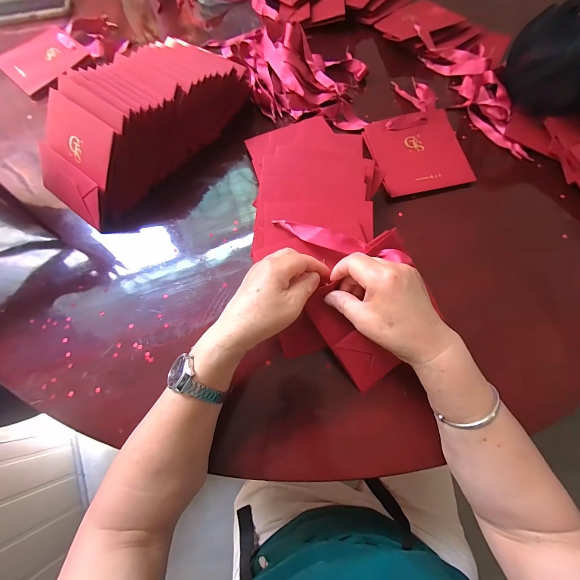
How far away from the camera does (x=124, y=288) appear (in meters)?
0.352

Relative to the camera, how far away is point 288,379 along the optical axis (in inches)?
13.69

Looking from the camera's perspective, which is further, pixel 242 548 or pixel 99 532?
pixel 242 548

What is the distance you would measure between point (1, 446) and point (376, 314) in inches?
40.98

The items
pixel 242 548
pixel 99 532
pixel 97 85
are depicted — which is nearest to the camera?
pixel 99 532

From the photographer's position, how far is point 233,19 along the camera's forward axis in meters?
0.690

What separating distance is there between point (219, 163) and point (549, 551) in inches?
25.00

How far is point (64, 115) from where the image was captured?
346 millimetres

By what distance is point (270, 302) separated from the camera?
0.229 meters

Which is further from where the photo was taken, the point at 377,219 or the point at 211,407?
the point at 377,219

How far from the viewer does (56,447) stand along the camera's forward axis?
84.5 centimetres

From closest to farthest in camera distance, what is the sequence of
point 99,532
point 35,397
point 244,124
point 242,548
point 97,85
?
point 99,532 → point 35,397 → point 97,85 → point 242,548 → point 244,124

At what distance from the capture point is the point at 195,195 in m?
0.499

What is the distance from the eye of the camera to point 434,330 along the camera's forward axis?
224mm

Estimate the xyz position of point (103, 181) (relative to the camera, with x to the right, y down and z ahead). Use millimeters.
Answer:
(-246, -144, 344)

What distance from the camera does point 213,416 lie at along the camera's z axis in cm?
25.1

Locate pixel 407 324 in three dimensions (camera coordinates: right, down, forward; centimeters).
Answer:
(9.9, 2.9, 22.0)

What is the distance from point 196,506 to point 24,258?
94.3cm

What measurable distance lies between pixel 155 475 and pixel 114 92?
449 mm

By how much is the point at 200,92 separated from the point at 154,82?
0.059 metres

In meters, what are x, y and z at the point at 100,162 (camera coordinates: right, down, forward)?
(-0.249, -0.167, 0.342)

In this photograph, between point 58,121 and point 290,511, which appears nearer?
point 58,121

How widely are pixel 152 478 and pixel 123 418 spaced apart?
97 mm
